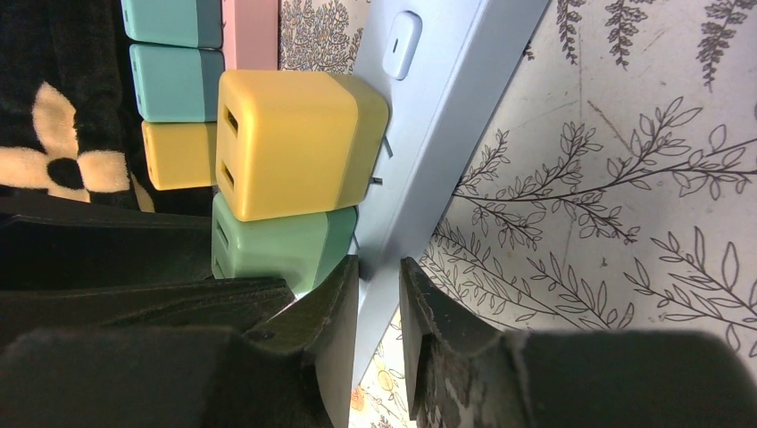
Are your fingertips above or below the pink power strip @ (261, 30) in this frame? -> The fingertips appear below the pink power strip @ (261, 30) in the frame.
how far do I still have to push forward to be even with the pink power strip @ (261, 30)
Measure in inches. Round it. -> Approx. 6 in.
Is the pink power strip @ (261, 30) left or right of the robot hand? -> Left, no doubt.
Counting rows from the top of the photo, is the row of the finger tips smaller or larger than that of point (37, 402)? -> The row number is smaller for the finger tips.
